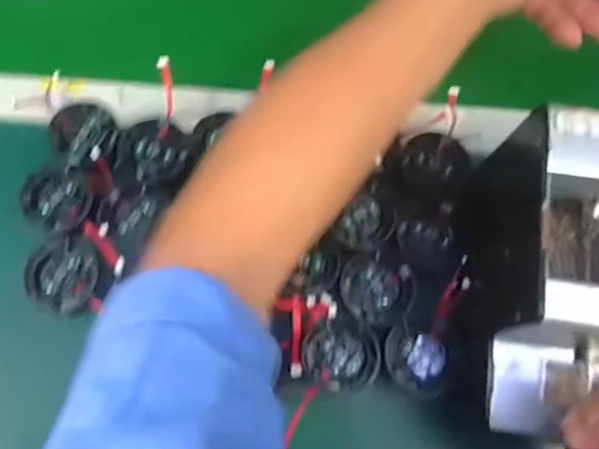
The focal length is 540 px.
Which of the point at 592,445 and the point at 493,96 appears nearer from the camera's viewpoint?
the point at 592,445

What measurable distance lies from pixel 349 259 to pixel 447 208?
0.08 meters

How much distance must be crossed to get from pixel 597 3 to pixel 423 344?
0.833 feet

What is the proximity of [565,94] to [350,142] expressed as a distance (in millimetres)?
1251

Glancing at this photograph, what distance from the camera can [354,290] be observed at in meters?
0.39

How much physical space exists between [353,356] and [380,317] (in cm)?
3.3

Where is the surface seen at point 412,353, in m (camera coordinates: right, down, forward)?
(0.078, 0.090, 0.377)

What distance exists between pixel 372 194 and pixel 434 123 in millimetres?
80

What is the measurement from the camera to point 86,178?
1.313 feet

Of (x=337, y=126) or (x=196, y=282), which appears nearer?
(x=196, y=282)

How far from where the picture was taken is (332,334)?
0.38m

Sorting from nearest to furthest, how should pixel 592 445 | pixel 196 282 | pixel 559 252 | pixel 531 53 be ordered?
pixel 196 282, pixel 592 445, pixel 559 252, pixel 531 53

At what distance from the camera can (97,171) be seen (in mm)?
401

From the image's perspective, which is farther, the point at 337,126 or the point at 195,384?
the point at 337,126

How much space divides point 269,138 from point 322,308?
16.4 centimetres

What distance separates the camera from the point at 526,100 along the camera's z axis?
144.4cm

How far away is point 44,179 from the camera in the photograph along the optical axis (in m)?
0.39

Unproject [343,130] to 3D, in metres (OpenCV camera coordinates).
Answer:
(0.023, -0.049, 0.283)

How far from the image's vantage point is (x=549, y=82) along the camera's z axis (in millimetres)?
1357

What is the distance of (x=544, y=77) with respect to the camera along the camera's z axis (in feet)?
4.46

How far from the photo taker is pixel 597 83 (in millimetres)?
1267

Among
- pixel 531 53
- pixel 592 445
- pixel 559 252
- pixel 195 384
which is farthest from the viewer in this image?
pixel 531 53

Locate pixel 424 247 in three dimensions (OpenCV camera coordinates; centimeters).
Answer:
(9.1, 1.7, 40.0)
